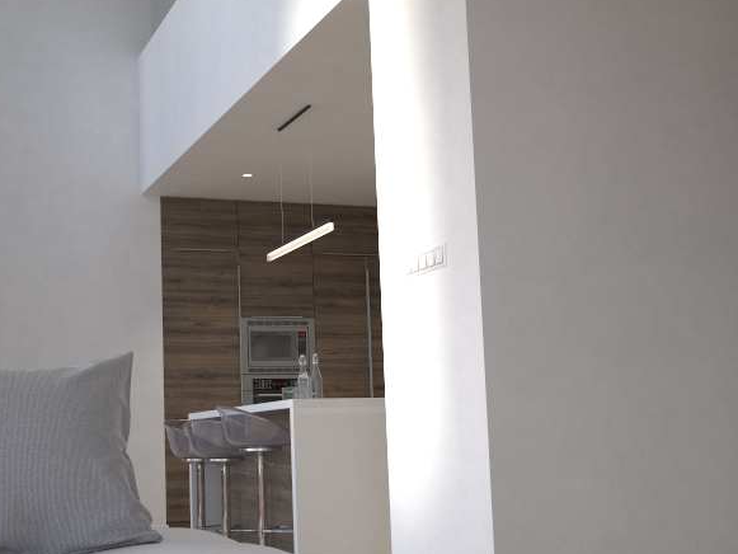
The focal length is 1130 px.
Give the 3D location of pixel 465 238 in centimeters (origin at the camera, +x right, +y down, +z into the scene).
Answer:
(32, -13, 380)

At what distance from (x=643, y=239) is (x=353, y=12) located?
5.70 ft

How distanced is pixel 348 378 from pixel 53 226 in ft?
8.21

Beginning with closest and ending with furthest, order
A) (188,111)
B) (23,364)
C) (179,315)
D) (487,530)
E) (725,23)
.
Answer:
(487,530) < (725,23) < (188,111) < (23,364) < (179,315)

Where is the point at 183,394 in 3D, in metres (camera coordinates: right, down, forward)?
(-1.35, 0.86, 8.12)

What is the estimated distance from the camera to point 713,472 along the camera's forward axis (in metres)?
3.97

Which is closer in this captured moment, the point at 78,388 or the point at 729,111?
the point at 78,388

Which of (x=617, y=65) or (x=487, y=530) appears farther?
(x=617, y=65)

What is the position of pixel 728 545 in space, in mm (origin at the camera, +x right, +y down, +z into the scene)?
(1228, 923, 3954)

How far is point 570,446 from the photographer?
3.75 m

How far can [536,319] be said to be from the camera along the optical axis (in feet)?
12.4

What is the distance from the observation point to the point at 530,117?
388 centimetres

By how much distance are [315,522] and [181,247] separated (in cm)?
357

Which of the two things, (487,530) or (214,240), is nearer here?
(487,530)

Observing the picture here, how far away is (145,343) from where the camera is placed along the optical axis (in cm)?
806

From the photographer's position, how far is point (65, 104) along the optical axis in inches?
318

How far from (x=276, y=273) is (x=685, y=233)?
4842 millimetres

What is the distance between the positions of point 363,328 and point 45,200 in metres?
2.62

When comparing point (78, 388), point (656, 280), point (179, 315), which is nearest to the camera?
point (78, 388)

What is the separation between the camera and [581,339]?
383 centimetres

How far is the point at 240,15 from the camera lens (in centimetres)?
609

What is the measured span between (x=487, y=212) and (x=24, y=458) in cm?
199

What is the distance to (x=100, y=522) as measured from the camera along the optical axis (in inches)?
86.6
